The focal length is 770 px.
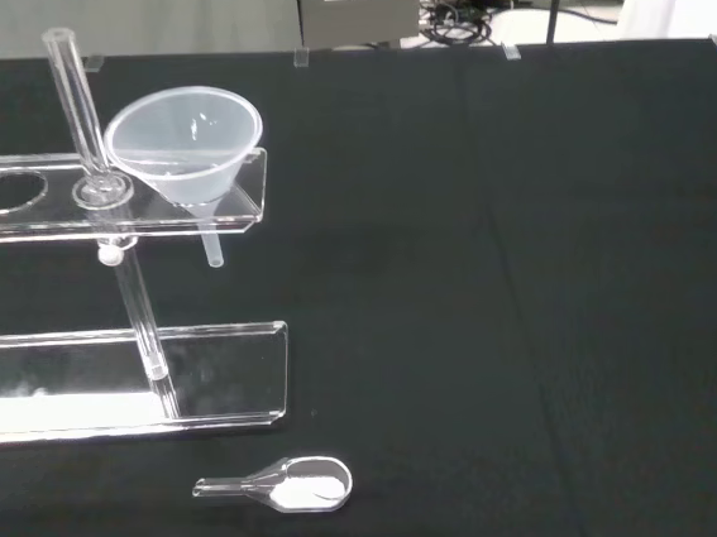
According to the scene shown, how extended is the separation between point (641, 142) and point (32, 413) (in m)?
0.658

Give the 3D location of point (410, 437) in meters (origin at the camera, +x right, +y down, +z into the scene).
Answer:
(0.038, 0.124, 0.564)

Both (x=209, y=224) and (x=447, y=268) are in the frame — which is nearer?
(x=209, y=224)

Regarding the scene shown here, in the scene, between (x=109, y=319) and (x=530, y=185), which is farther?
(x=530, y=185)

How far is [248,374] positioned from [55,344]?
0.162 metres

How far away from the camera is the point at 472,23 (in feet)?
7.487

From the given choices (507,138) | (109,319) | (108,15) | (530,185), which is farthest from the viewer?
(108,15)

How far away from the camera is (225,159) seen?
1.585 ft

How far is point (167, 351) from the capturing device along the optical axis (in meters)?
0.628

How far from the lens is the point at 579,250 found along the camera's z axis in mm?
714

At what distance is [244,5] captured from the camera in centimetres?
166.0

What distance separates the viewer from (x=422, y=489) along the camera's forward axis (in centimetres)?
53.3

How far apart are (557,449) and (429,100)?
48.8cm

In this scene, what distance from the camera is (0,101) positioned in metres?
0.910

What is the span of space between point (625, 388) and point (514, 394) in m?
0.086

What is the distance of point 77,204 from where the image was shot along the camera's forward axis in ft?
1.547

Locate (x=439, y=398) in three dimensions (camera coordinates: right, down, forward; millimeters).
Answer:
(62, 100, 590)
